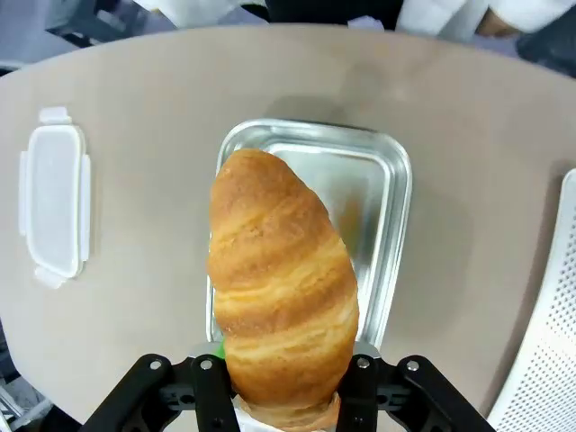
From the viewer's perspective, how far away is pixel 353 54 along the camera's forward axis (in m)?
0.228

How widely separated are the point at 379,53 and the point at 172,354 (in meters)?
0.355

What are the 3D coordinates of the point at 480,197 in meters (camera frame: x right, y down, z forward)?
(0.147, -0.019, 0.221)

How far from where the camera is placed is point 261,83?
25.1 cm

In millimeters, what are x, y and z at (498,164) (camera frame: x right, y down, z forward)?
(161, -44, 212)

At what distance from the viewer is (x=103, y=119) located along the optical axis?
11.79 inches

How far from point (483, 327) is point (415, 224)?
4.40 inches

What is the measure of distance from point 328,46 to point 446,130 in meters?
0.113

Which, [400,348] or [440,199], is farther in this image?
[400,348]

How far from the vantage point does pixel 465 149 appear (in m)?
0.218

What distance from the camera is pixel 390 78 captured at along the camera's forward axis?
224 mm

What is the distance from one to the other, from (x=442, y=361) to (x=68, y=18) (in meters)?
1.485

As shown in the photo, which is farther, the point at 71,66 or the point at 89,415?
the point at 89,415

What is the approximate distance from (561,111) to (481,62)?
0.265 ft

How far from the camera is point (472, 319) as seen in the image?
0.236 metres

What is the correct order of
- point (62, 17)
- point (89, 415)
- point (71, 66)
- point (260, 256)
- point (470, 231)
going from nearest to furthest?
point (260, 256), point (470, 231), point (71, 66), point (89, 415), point (62, 17)

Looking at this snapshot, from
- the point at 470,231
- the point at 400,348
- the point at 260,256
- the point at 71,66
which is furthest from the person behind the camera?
the point at 71,66

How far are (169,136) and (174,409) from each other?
246mm

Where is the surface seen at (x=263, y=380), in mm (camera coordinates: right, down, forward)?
(-8, 48, 91)

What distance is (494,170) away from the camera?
214 millimetres

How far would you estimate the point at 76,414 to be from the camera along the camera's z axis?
0.436 metres

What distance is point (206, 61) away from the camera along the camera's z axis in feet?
0.852

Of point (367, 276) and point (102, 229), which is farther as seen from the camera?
point (102, 229)
